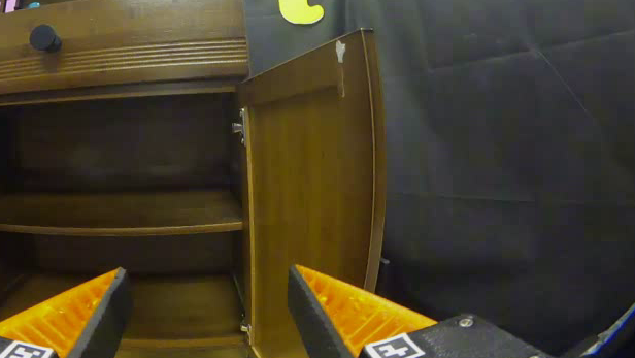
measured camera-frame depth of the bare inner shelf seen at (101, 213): 0.467 m.
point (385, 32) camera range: 1.090 m.
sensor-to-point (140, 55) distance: 0.350 m.
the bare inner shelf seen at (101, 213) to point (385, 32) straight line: 1.107 m.
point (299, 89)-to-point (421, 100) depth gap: 0.755 m.
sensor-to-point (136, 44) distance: 0.346 m.
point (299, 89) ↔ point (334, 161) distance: 0.082 m.
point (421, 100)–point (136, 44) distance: 0.904 m.
